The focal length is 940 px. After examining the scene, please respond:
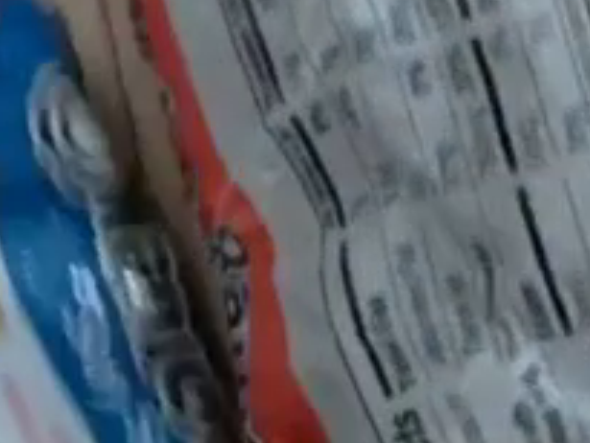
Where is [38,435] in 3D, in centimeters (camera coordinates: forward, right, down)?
(10.0, -2.7, 2.3)

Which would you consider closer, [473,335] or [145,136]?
[473,335]

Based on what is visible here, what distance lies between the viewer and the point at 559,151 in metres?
0.09

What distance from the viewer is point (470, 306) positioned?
9.4 centimetres

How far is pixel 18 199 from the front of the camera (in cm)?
11.0

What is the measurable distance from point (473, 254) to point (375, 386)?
0.057ft

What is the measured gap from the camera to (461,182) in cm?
9.3

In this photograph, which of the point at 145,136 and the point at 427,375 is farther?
the point at 145,136

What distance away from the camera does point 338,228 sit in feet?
0.33

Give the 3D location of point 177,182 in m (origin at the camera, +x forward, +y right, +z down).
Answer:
(0.135, -0.016, -0.005)

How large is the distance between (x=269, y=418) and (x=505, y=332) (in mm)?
28

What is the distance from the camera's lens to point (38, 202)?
11.1 cm

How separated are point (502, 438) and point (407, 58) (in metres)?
0.04

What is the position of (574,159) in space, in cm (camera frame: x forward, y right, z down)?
(8.9, 2.7, -0.6)

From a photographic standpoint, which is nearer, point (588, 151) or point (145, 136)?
point (588, 151)

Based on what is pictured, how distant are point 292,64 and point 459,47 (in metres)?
0.02

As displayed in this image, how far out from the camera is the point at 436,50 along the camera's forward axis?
0.09 m

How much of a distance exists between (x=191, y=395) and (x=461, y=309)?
3.6 centimetres

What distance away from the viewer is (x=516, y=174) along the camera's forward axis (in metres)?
0.09

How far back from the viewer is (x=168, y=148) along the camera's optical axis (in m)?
0.14
